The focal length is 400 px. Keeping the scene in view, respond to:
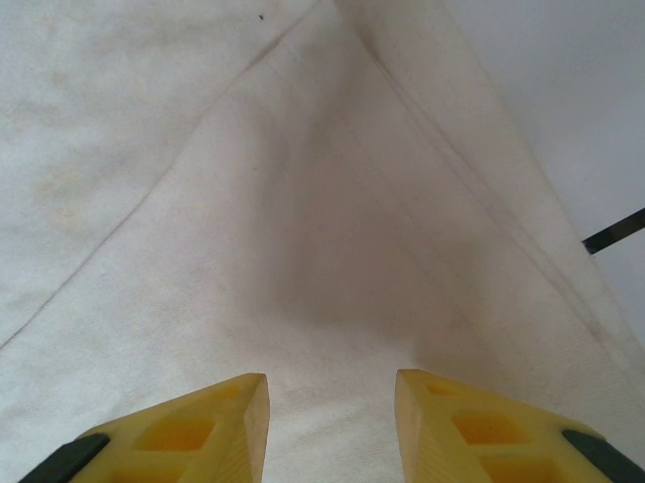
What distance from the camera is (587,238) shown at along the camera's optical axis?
0.308ft

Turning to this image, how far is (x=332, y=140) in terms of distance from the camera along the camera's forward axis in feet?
0.362

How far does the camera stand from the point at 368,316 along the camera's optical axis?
11.1 cm

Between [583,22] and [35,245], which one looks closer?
[583,22]

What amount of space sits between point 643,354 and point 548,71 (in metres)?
0.070

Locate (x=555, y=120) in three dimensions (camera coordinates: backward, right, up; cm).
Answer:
(-9.4, 5.6, 3.0)

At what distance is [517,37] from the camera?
95 mm

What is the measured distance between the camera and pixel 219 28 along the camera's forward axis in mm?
117

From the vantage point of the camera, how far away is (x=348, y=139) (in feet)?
0.357

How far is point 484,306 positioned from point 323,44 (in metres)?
0.082

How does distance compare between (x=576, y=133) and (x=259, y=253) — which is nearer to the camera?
(x=576, y=133)

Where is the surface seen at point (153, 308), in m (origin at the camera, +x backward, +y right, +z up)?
(-0.133, -0.056, -0.021)

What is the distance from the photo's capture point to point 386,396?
0.111 meters

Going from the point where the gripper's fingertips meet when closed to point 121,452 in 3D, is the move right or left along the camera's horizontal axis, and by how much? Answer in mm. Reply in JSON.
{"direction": "left", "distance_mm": 32}

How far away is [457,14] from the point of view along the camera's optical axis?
0.098 metres

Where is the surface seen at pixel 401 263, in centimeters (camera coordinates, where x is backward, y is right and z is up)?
(-10.7, 2.1, -0.5)

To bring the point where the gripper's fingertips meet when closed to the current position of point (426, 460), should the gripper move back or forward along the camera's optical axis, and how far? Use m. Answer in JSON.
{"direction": "back", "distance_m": 0.026}

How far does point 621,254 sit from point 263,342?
0.317ft

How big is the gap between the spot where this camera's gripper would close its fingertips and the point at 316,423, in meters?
0.032

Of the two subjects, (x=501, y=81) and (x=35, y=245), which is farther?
(x=35, y=245)

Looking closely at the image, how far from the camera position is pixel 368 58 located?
10.6 centimetres

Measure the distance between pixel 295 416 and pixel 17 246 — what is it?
122 millimetres

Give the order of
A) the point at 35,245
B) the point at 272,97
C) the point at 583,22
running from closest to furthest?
the point at 583,22, the point at 272,97, the point at 35,245

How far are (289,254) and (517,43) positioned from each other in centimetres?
7.9

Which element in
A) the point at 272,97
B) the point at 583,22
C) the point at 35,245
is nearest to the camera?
the point at 583,22

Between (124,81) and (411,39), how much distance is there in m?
0.091

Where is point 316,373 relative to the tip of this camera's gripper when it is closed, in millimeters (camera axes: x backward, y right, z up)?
(-24, -4, -3)
